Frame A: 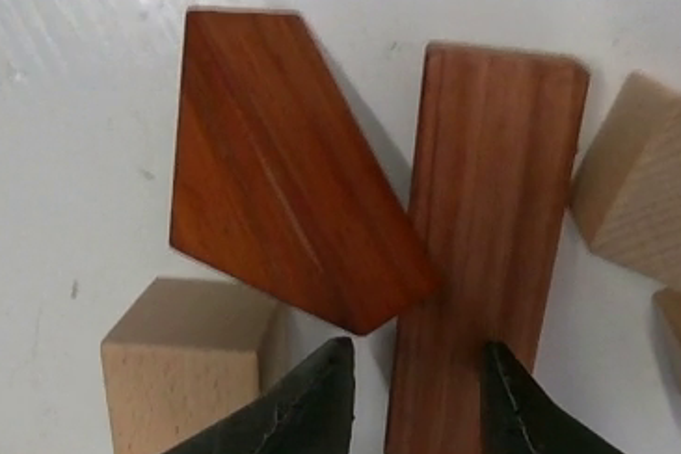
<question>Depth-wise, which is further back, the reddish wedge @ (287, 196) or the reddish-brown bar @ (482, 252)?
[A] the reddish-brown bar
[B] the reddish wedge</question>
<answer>A</answer>
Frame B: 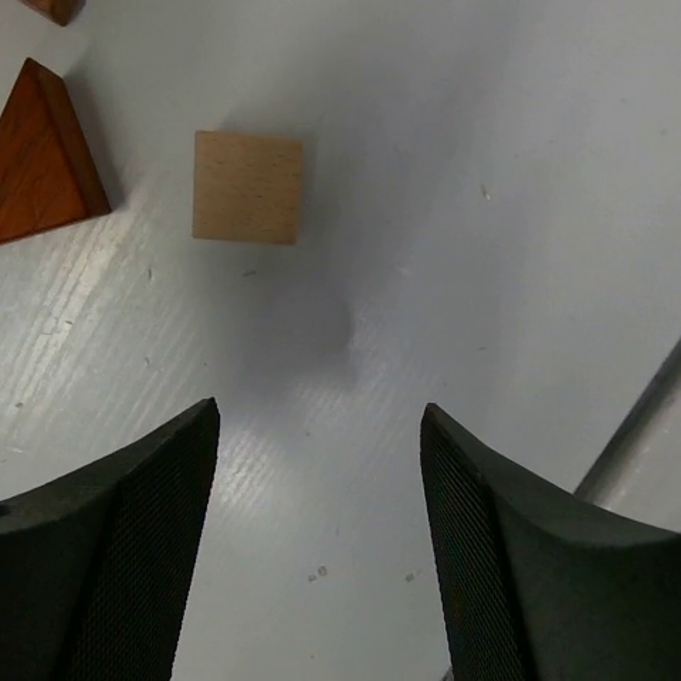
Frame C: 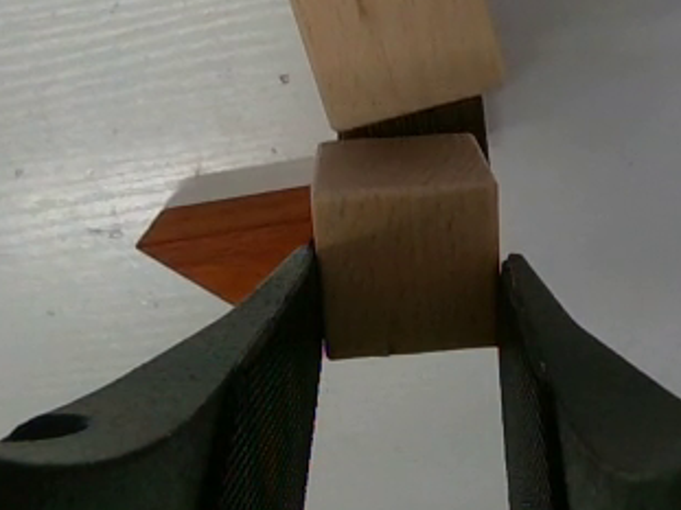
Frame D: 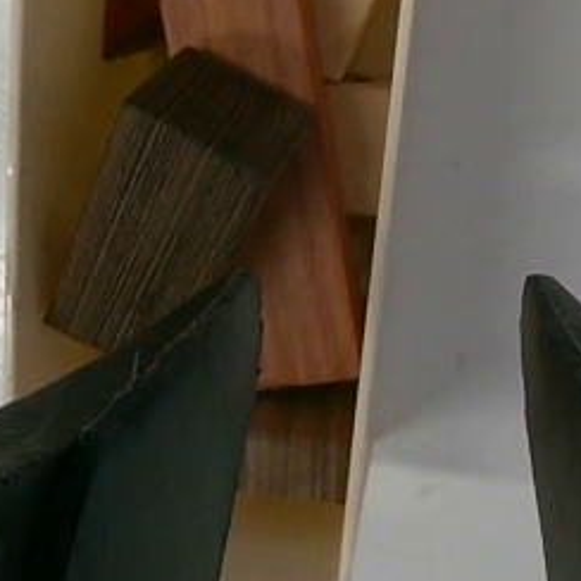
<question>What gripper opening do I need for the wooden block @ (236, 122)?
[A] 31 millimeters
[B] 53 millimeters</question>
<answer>A</answer>
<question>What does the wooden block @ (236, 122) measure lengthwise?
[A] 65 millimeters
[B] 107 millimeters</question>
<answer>A</answer>
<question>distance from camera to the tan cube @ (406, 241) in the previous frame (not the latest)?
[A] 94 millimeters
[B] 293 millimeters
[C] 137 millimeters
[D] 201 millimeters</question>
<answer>C</answer>
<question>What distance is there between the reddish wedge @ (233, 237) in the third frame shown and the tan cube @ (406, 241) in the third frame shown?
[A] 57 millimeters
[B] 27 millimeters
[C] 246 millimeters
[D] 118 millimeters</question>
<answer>D</answer>
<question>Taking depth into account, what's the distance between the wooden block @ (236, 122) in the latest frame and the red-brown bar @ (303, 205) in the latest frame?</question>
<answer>29 millimeters.</answer>
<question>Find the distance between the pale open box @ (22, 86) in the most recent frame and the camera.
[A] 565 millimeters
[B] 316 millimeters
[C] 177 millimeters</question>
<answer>C</answer>
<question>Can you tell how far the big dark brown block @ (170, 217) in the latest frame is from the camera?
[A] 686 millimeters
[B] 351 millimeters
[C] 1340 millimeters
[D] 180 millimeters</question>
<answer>D</answer>
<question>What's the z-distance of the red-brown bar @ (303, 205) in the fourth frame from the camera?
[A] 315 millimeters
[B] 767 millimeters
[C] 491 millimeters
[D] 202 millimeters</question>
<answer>D</answer>
